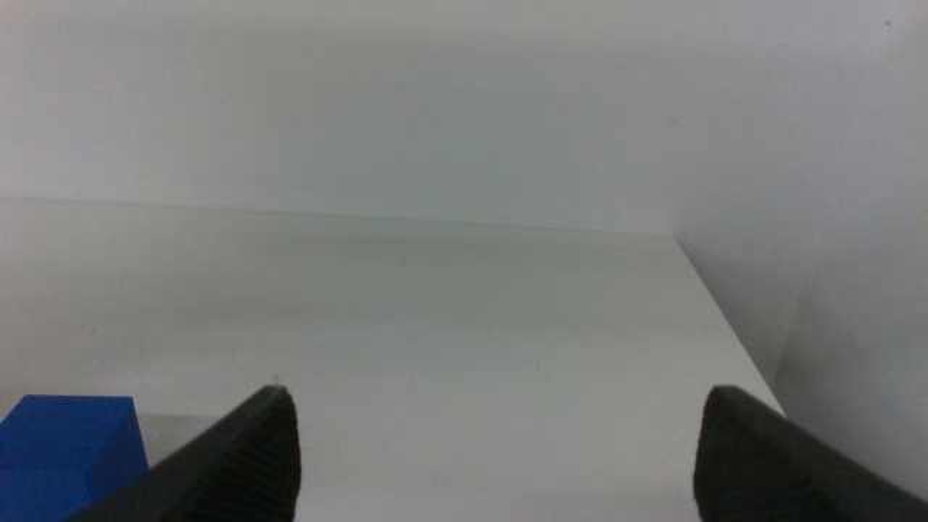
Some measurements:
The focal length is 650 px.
Along the direction of approach, how far does the blue cube lie ahead of the tips? Reply in plain English.

13.1 cm more.

Which way must you shift to be aligned with the blue cube: left or right? Reply in plain English.

Left for the blue cube.

vertical offset of the blue cube from the tool axis in the gripper frame? Reply in plain English.

Moving 9.9 cm down aligns it.

